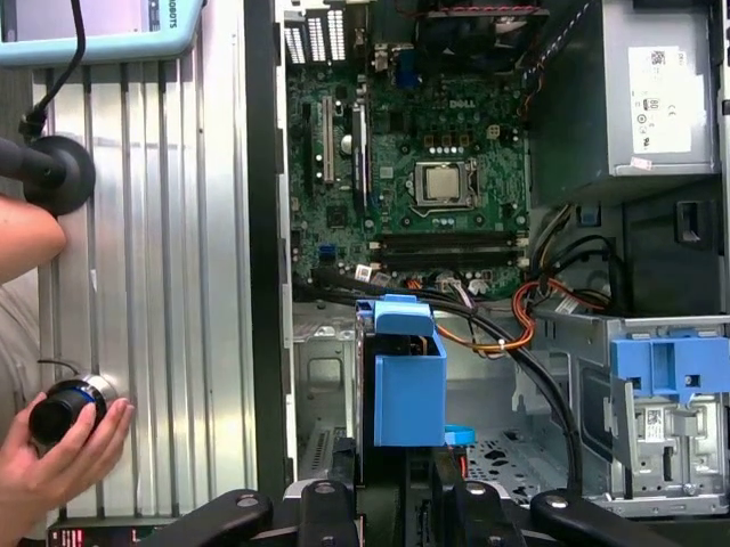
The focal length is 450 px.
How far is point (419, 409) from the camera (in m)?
0.125
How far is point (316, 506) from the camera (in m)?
0.101
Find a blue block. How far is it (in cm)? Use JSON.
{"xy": [678, 367], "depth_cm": 31.1}
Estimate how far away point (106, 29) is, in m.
0.446
